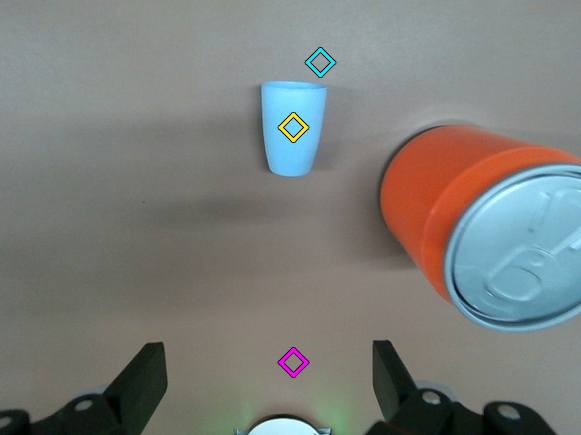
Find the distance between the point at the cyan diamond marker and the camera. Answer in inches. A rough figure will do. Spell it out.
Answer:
seventeen inches
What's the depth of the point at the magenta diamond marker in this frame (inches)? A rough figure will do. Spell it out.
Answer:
twenty-four inches
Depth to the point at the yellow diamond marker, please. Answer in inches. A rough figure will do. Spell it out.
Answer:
sixteen inches
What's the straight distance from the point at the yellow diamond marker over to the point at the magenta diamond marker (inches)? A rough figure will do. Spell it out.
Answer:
sixteen inches
